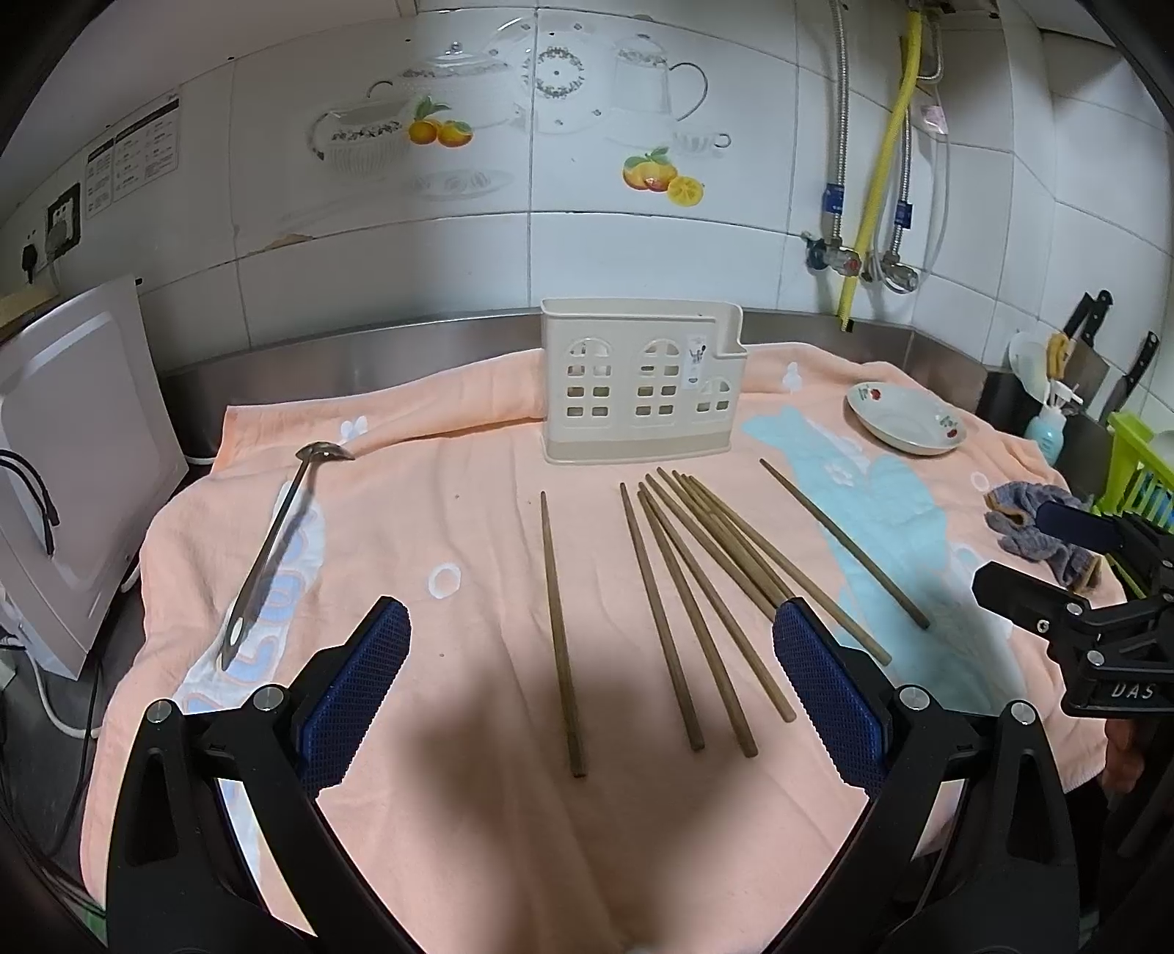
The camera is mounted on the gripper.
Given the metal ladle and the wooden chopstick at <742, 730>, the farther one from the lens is the metal ladle.
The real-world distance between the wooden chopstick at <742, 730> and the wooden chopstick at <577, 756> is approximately 3.6 in.
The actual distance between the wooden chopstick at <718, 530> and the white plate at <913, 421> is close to 16.4 in.
